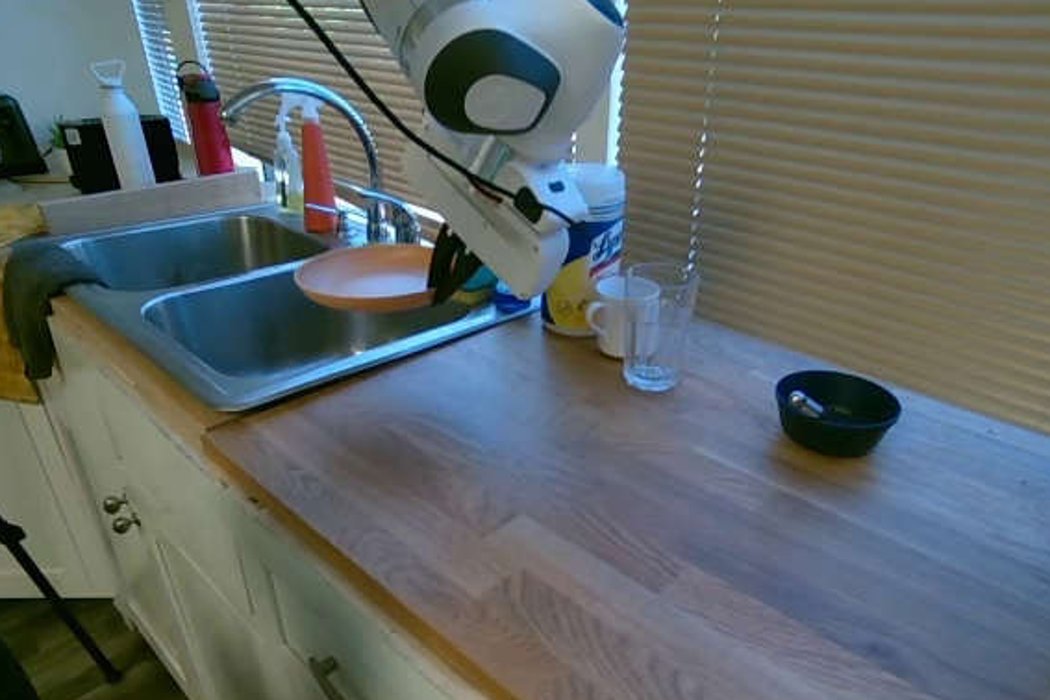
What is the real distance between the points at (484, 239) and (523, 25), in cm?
21.1
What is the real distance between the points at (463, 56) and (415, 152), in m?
0.21
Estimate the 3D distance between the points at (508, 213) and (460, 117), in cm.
12.8
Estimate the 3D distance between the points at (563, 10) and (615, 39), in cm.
5.2
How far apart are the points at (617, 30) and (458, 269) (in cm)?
27.3
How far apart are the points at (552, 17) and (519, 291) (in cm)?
23.8
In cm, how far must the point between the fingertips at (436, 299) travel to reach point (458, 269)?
6.2
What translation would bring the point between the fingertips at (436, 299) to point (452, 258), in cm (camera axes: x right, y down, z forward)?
2.4, -3.2, -5.2
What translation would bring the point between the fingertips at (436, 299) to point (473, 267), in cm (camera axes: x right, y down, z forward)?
4.4, -2.4, -4.5
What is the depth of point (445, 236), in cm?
74.8
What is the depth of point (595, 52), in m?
0.57
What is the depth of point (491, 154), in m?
0.64
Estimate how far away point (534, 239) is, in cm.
66.4
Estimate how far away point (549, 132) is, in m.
0.62
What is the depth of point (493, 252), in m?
0.71
